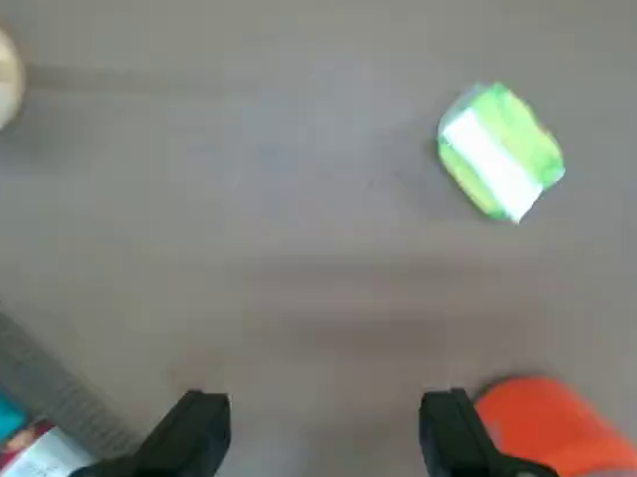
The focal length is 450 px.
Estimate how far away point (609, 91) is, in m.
0.55
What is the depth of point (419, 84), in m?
0.54
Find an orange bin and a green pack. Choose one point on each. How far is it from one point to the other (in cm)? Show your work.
Orange bin: at (567, 431), depth ≈ 46.1 cm
Green pack: at (500, 151), depth ≈ 50.5 cm
Gap across the image ≈ 30.7 cm
Depth gap = 50.5 − 46.1 = 4.4 cm
Straight-line distance = √(gap across the image² + depth gap²) = √(30.7² + 4.4²) = 31.0 cm
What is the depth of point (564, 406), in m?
0.51
